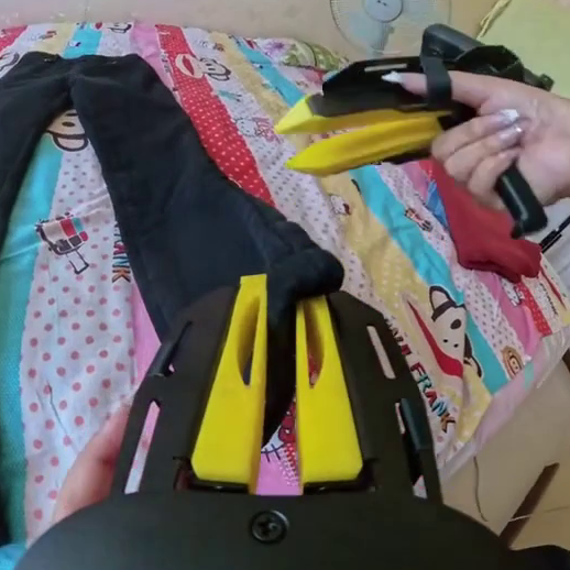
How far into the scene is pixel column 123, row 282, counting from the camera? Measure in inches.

roughly 14 inches

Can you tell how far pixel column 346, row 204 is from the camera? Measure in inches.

roughly 25 inches

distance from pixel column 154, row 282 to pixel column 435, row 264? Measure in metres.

roughly 0.55 metres

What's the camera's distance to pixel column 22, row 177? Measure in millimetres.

roughly 379 millimetres

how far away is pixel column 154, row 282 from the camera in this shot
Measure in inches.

roughly 15 inches

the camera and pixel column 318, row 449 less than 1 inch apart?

no

